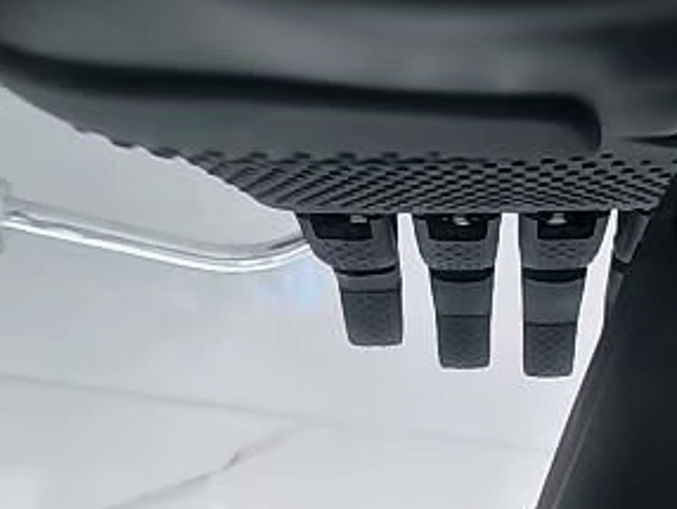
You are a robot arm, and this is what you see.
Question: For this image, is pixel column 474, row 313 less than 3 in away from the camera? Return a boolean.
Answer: False

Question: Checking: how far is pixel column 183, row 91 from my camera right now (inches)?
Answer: 2.8 in

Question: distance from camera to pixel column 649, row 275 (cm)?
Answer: 6.4 cm

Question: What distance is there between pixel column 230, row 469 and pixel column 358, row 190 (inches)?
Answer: 23.9 in

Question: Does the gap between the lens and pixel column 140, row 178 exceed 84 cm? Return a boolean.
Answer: False

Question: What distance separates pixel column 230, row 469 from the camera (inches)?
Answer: 26.1 in

